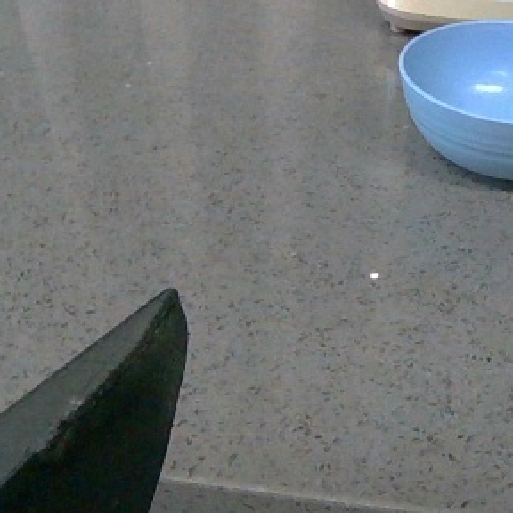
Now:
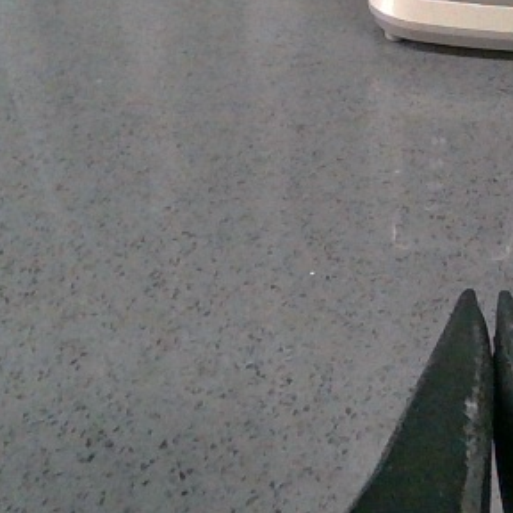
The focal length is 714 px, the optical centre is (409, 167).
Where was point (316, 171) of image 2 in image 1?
[337, 127]
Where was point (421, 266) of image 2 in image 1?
[427, 190]
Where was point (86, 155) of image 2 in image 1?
[145, 116]
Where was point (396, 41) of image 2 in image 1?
[400, 32]
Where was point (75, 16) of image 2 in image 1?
[121, 15]
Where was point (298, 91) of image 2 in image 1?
[318, 70]
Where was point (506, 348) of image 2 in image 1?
on the gripper
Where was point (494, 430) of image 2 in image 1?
on the gripper
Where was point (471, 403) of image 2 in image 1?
on the gripper
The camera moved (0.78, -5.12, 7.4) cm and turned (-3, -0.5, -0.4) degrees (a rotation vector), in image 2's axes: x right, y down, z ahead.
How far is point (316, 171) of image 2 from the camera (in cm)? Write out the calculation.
Same point in image 1: (337, 127)
Lens distortion: small
Without the rotation = (337, 127) rotated by (3, 0.5, 0.4) degrees = (343, 89)
Shift in y = 89 − 171 = -82 px
Pixels from centre = 89 − 167 = -78 px
Depth = (focal length × move down − pixels from centre × move ahead) / shift = (714 × (-5.12) − (-78) × 7.4) / (-82) = (-3655.68 − (-577.2)) / (-82) = -3078.48 / (-82) = 37.5 cm
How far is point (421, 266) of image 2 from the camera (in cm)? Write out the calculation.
Same point in image 1: (427, 190)
Lens distortion: small
Without the rotation = (427, 190) rotated by (3, 0.5, 0.4) degrees = (433, 153)
Shift in y = 153 − 266 = -113 px
Pixels from centre = 153 − 167 = -14 px
Depth = (focal length × move down − pixels from centre × move ahead) / shift = (714 × (-5.12) − (-14) × 7.4) / (-113) = (-3655.68 − (-103.6)) / (-113) = -3552.08 / (-113) = 31.4 cm
